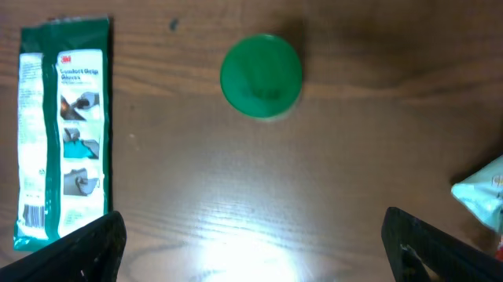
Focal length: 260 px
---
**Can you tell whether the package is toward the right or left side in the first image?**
right

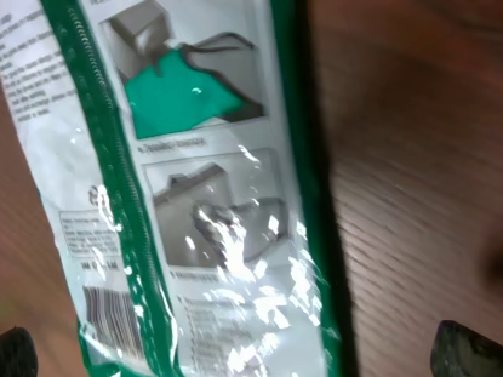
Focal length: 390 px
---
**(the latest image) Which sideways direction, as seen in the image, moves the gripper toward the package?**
left

